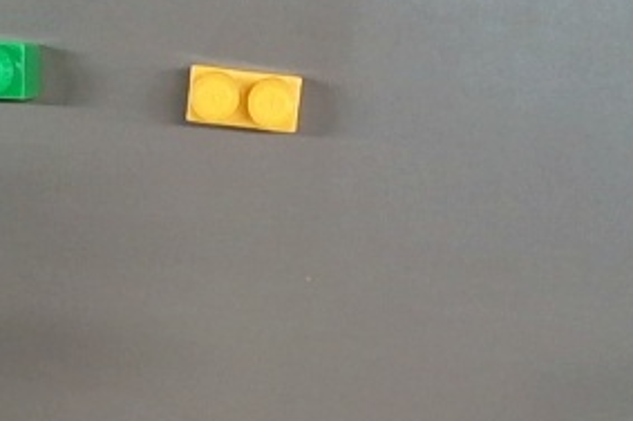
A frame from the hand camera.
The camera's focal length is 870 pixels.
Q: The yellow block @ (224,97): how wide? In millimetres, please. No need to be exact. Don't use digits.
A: thirty-one millimetres
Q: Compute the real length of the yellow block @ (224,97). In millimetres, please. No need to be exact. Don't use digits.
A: sixty-one millimetres
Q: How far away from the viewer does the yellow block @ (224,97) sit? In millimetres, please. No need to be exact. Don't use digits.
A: four hundred seventy-six millimetres
